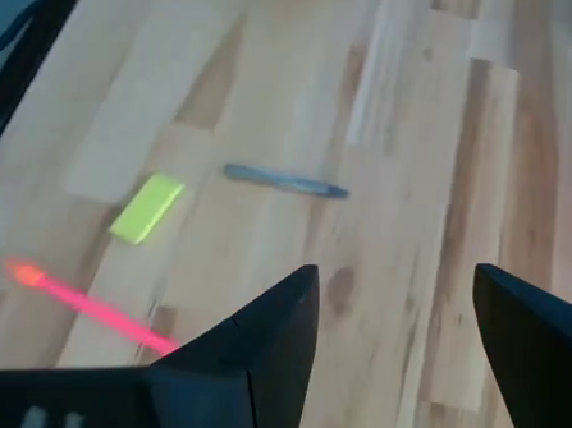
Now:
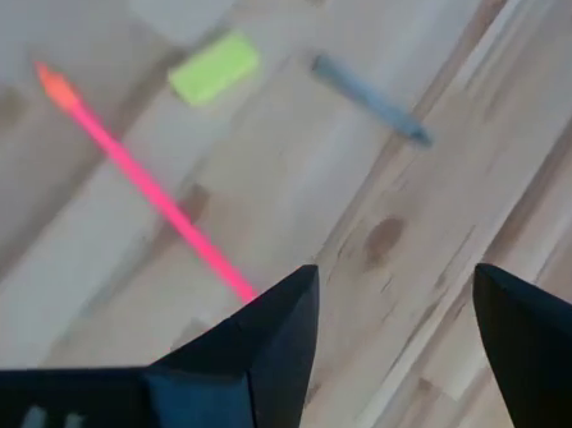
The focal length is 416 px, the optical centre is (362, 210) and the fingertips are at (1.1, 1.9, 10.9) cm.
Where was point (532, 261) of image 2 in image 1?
[487, 254]
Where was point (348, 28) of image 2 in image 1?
[245, 135]
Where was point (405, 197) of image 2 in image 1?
[344, 247]
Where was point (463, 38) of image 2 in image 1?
[341, 104]
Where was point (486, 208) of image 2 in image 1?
[422, 226]
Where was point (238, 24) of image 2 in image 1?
[157, 168]
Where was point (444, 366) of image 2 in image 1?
[449, 384]
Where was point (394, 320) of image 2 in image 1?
[382, 356]
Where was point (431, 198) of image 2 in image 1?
[369, 238]
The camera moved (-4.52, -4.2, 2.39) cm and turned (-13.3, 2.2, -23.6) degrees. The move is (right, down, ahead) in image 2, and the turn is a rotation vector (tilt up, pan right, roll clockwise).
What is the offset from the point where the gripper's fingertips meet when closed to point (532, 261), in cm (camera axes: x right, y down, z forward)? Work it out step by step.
In image 1: (487, 254)
Lens distortion: small
Without the rotation = (487, 254) rotated by (13.3, -2.2, 23.6) degrees = (461, 202)
Shift in x = 461 - 532 = -71 px
Pixels from centre = 461 - 362 = 99 px
Depth = (focal length · move right - pixels from centre · move ahead) / shift = (416 · (-4.52) - 99 · 2.39) / (-71) = (-1880.32 - 236.61) / (-71) = -2116.93 / (-71) = 29.8 cm
Right of the camera = (x - centre x) · depth / focal length = (532 - 362) · 29.8 / 416 = 12.2 cm
Down from the camera = (y - centre y) · depth / focal length = (261 - 210) · 29.8 / 416 = 3.7 cm
Offset = (right, down, depth) - fingertips = (12.2, 3.7, 29.8) - (1.1, 1.9, 10.9) = (11.1, 1.8, 18.9) cm
Between the fingers? no
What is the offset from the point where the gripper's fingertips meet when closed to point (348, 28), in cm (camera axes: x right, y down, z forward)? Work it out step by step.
In image 1: (245, 135)
Lens distortion: small
Without the rotation = (245, 135) rotated by (13.3, -2.2, 23.6) degrees = (282, -19)
Shift in x = 282 - 348 = -66 px
Pixels from centre = 282 - 362 = -80 px
Depth = (focal length · move right - pixels from centre · move ahead) / shift = (416 · (-4.52) - (-80) · 2.39) / (-66) = (-1880.32 - (-191.2)) / (-66) = -1689.12 / (-66) = 25.6 cm
Right of the camera = (x - centre x) · depth / focal length = (348 - 362) · 25.6 / 416 = -0.9 cm
Down from the camera = (y - centre y) · depth / focal length = (28 - 210) · 25.6 / 416 = -11.2 cm
Offset = (right, down, depth) - fingertips = (-0.9, -11.2, 25.6) - (1.1, 1.9, 10.9) = (-2.0, -13.1, 14.7) cm
Between the fingers? no
